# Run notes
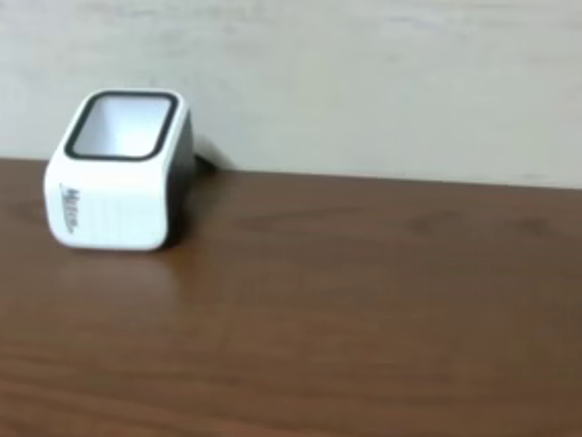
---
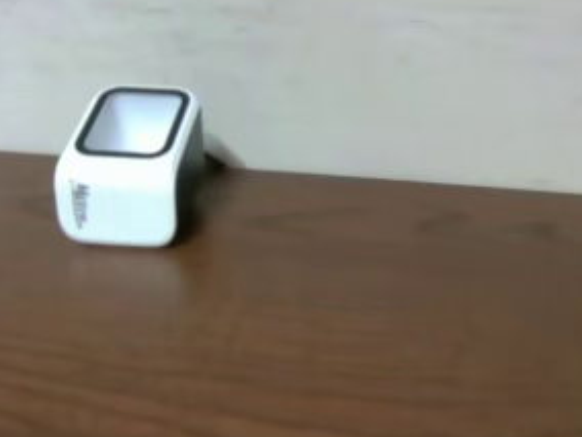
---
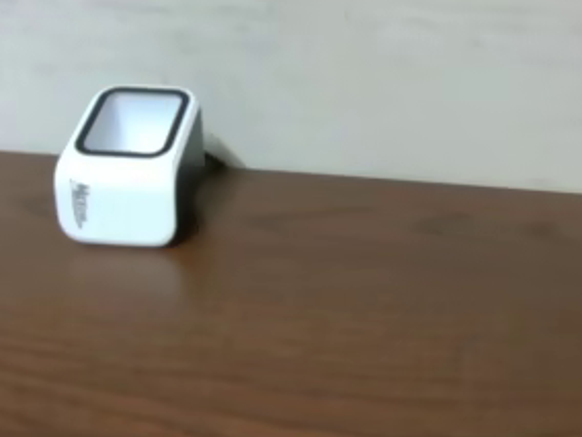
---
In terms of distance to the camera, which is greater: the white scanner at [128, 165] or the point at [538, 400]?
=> the white scanner at [128, 165]
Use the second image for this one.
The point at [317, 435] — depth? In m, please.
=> 0.335 m
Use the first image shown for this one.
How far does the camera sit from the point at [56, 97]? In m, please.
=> 0.637 m
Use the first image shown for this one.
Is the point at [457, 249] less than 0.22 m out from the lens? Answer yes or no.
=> no
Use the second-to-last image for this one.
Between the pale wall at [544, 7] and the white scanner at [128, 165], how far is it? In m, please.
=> 0.340 m
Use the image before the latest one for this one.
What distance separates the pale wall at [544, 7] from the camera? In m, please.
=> 0.519 m
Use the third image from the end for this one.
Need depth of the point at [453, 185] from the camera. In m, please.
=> 0.608 m
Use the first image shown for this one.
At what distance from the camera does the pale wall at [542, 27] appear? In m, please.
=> 0.527 m
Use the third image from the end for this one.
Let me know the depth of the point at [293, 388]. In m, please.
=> 0.370 m
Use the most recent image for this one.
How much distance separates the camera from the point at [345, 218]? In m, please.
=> 0.555 m
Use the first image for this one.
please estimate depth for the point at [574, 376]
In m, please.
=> 0.362 m
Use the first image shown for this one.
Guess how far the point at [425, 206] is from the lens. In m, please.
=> 0.571 m
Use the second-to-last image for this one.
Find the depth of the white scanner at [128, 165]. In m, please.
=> 0.481 m
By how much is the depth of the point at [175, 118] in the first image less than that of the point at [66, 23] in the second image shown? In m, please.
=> 0.089 m
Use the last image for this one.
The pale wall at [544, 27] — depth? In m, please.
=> 0.525 m
